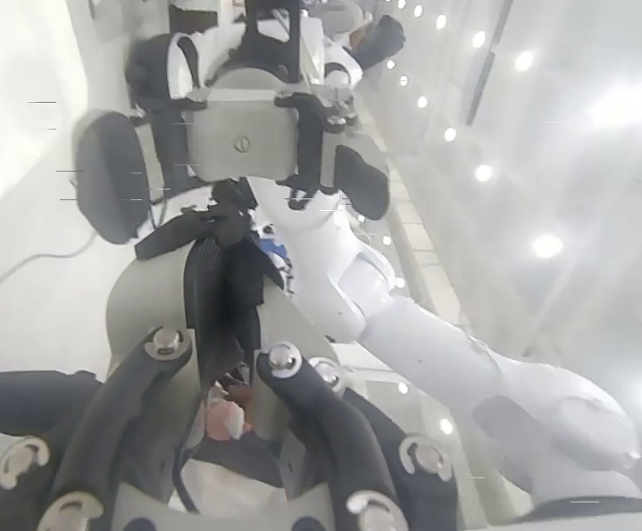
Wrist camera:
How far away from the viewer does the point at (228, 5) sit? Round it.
about 1.6 meters
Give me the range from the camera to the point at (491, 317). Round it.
about 5.8 meters
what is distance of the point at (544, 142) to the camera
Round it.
about 5.1 meters
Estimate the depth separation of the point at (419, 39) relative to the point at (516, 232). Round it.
about 0.9 meters
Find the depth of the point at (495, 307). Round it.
about 5.8 meters
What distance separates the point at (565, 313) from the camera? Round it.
about 5.1 meters
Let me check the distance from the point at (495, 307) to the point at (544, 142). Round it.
about 2.0 meters
